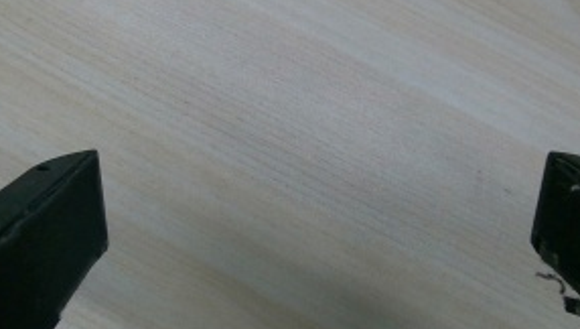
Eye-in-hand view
Query: What's the depth of pixel (23, 124) in this frame, in centimeters? Just the number.
Result: 13.5
Query: Checking: how far is pixel (447, 116) from my camera right now, in centimeters? Just the number.
Result: 14.8
Query: What's the extra depth of pixel (167, 153) beyond pixel (63, 228), in centimeters? Just the number.
Result: 6.4
Query: distance from pixel (167, 153) to pixel (291, 59), in centimeters? Just the number.
Result: 5.1
Query: Are the camera and pixel (142, 258) separated by more than 30 cm?
Result: No
